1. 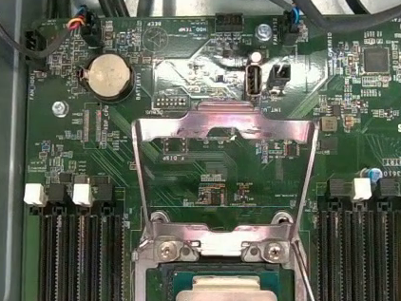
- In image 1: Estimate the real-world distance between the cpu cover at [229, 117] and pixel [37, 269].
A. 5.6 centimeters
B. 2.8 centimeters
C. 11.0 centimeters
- C.
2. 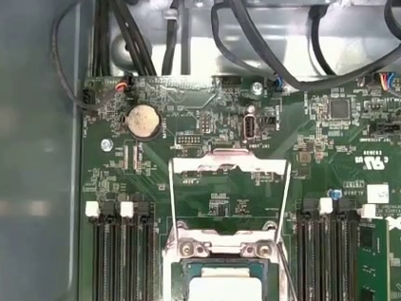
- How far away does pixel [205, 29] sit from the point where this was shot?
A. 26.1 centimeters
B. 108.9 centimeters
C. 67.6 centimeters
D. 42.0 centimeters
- A.
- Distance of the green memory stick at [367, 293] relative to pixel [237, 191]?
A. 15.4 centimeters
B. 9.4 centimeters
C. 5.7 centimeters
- B.
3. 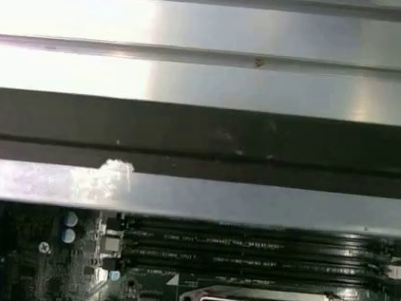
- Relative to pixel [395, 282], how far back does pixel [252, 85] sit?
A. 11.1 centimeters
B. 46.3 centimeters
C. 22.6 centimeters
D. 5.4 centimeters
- D.
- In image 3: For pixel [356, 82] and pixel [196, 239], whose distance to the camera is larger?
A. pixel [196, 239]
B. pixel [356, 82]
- B.
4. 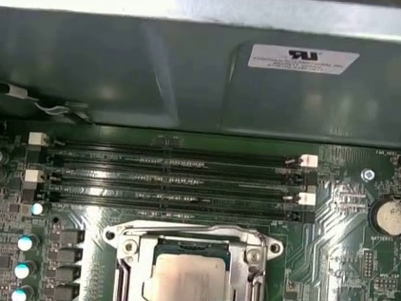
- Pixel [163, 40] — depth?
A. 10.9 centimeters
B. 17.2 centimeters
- A.
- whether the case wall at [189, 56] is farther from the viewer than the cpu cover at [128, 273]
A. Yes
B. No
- B.
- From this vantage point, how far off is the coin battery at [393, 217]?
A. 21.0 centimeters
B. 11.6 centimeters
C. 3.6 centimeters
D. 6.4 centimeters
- A.
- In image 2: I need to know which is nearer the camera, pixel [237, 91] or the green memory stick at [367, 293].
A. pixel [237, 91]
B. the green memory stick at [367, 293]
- B.
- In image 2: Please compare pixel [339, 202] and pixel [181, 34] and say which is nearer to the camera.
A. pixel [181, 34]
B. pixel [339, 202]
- B.
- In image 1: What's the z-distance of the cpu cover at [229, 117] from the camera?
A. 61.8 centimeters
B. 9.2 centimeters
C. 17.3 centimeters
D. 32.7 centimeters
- C.
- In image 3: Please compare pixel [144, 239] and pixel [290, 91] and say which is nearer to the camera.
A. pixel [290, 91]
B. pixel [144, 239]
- B.
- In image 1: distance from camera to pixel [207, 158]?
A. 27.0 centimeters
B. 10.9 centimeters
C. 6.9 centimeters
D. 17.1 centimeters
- D.
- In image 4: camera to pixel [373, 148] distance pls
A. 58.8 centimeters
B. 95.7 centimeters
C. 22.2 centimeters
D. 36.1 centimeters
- C.
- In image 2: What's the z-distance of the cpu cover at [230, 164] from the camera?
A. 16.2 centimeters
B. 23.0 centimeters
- B.
